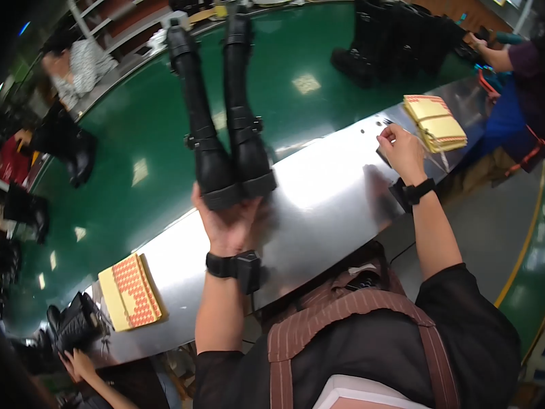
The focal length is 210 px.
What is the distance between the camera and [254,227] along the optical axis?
443 mm

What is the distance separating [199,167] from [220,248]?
5.00 inches

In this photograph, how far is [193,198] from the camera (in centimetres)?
32.2

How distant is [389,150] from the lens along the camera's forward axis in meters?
0.330

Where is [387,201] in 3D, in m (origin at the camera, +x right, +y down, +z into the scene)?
(0.263, -0.006, 0.430)

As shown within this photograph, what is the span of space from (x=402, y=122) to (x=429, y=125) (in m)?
0.080

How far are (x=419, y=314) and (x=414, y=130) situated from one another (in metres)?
0.476

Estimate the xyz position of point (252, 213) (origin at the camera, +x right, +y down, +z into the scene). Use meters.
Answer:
(-0.035, 0.015, 0.356)

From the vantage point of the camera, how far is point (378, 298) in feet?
0.707

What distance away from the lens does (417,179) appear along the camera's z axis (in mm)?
288

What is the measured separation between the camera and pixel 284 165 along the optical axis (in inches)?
40.65

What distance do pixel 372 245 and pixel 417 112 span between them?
41.4 cm

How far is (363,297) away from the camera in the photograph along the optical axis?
23.2 cm

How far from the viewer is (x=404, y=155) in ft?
0.988

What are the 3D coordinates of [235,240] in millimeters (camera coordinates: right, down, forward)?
(-60, 57, 326)

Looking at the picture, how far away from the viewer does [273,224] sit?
471mm

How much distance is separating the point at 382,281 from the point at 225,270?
33.7 centimetres
